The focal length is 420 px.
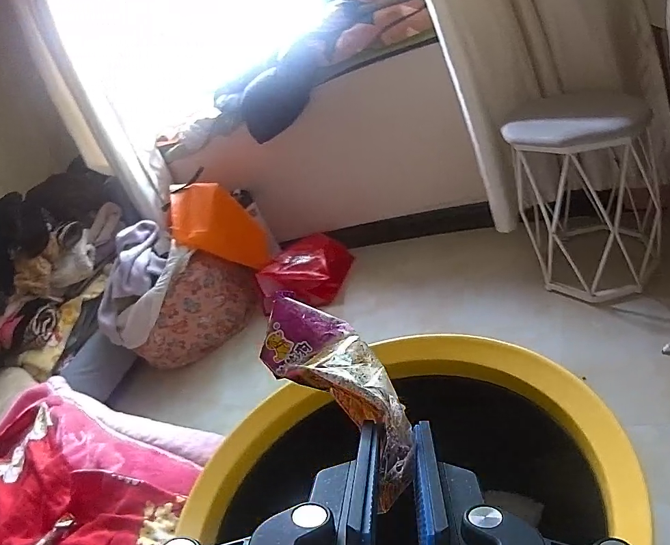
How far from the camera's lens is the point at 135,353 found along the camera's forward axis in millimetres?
1705

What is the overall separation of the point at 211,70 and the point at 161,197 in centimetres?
64.5

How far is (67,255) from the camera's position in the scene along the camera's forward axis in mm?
1566

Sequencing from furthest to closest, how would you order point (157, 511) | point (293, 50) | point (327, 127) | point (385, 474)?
point (327, 127) > point (293, 50) > point (157, 511) > point (385, 474)

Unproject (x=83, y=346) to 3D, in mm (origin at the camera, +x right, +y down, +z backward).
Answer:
(-1104, 273, -1568)

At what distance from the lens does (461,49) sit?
0.84m

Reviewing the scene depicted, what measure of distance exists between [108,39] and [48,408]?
70.66 inches

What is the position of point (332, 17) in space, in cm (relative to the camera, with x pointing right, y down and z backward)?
(-3.7, -80.9, -115.2)

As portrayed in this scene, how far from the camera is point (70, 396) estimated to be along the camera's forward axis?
0.63 m

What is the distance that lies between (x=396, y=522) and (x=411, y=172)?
1.21 meters

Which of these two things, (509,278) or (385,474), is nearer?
(385,474)

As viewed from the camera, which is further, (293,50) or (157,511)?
(293,50)

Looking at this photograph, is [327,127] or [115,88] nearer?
[327,127]

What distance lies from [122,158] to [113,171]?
10.2 centimetres

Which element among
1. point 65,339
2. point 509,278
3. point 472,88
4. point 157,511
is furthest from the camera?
point 65,339

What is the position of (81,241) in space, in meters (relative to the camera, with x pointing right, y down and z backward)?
(-1.123, -0.175, -1.609)

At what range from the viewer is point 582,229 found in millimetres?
1070

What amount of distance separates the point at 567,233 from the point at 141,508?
119.5cm

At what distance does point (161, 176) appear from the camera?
1.82 metres

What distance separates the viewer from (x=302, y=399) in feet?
0.93

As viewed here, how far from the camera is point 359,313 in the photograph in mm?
1307

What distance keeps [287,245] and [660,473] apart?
5.147ft

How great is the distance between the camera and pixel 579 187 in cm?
105.5
